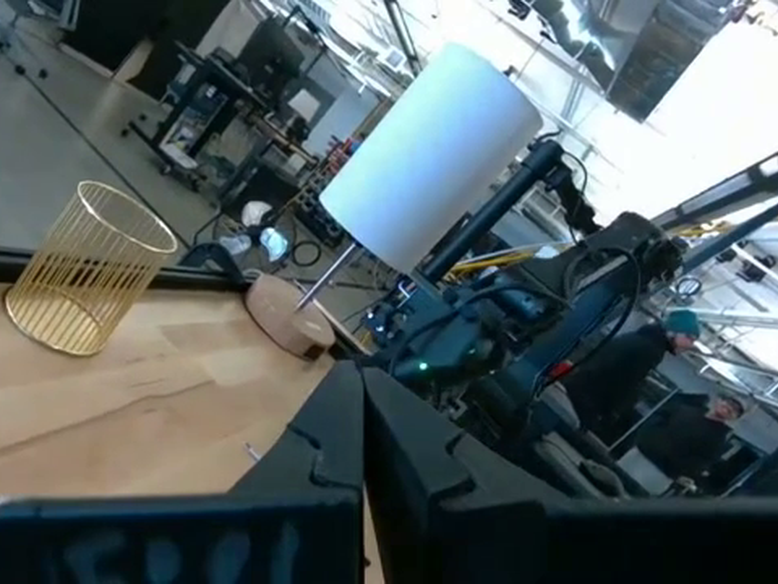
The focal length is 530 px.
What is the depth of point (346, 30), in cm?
374.1
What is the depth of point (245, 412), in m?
0.380
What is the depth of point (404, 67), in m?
3.796
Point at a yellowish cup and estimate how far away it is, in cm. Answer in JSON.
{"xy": [91, 268], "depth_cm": 35.8}
